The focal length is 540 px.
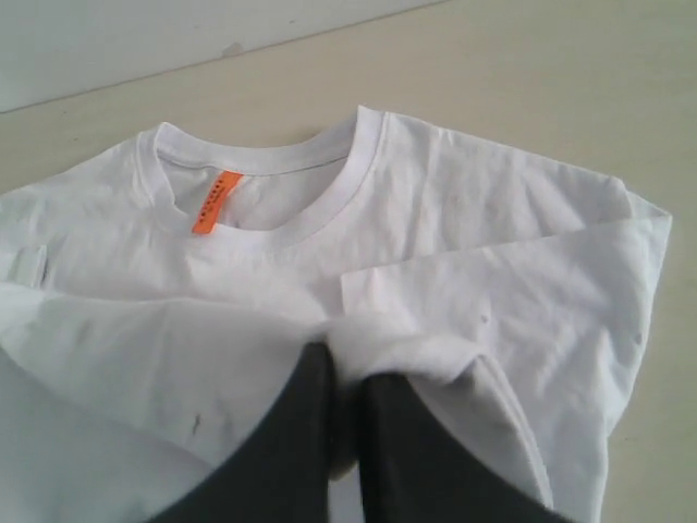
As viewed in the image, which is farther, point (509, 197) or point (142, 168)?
point (142, 168)

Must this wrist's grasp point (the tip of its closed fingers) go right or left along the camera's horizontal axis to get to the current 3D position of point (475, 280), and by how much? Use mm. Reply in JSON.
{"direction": "right", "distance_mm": 66}

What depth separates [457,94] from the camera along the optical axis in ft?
1.158

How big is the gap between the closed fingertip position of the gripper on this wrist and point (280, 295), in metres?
0.194

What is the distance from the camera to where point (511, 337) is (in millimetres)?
264

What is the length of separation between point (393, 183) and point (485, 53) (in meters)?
0.114

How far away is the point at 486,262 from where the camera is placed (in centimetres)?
28.6

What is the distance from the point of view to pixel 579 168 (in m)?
0.301

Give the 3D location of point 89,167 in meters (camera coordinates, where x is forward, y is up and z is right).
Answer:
(0.410, 0.055, -0.194)

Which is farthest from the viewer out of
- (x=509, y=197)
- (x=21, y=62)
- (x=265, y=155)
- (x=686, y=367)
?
(x=21, y=62)

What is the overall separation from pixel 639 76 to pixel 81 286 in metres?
0.375

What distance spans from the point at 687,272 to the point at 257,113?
0.291 m

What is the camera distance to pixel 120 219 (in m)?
0.375

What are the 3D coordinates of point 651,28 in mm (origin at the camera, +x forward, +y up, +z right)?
(330, 129, 186)

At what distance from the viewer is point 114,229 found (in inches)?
14.72

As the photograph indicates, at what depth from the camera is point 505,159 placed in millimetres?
317

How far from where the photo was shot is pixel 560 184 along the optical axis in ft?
0.986

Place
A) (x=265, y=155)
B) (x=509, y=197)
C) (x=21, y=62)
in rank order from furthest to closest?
(x=21, y=62) > (x=265, y=155) > (x=509, y=197)

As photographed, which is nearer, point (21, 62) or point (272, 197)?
point (272, 197)

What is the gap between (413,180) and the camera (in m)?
0.327

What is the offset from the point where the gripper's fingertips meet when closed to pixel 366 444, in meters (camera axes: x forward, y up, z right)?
(-0.035, 0.001, 0.002)

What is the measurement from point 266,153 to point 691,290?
26.2 centimetres

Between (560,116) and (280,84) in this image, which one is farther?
(280,84)

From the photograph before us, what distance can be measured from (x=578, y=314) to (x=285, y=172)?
0.198 meters

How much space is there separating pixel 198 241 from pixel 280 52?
0.173 metres

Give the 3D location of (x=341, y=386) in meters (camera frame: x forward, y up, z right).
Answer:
(0.097, -0.026, -0.001)

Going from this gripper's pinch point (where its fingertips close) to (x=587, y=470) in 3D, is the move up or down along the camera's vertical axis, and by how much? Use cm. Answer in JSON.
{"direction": "down", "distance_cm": 6.4}
